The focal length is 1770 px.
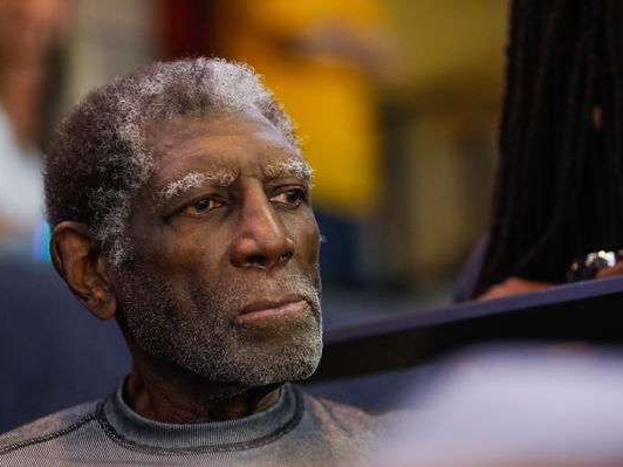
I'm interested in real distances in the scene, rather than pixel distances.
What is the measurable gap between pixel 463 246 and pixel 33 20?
12.9 ft

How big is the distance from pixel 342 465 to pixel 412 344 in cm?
64

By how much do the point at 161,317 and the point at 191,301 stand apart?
8cm

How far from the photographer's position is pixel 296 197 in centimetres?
266

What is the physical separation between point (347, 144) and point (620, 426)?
882 centimetres

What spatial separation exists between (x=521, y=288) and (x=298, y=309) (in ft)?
2.62

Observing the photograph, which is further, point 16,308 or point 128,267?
point 16,308

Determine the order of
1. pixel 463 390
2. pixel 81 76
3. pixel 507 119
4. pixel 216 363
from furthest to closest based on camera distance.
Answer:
1. pixel 81 76
2. pixel 507 119
3. pixel 216 363
4. pixel 463 390

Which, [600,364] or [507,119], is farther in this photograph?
[507,119]

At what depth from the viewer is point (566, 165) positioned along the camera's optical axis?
10.5 ft

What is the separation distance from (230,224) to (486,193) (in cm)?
796

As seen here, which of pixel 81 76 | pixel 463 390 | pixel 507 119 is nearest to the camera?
pixel 463 390

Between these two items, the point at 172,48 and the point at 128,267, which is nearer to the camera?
the point at 128,267

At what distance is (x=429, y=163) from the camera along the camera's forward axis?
1058 cm

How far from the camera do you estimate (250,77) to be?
278cm

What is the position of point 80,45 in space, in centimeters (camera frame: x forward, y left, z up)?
(760, 99, 81)

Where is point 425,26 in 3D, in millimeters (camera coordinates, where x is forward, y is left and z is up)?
(10472, -673, 1223)

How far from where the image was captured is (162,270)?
8.35 ft

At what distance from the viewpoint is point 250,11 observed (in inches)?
364

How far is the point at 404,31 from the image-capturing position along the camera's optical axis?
10.3 meters

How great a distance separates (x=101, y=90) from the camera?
9.20 feet

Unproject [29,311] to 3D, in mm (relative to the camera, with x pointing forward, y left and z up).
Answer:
(4548, 723, -201)

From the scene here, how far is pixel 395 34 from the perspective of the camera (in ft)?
33.5
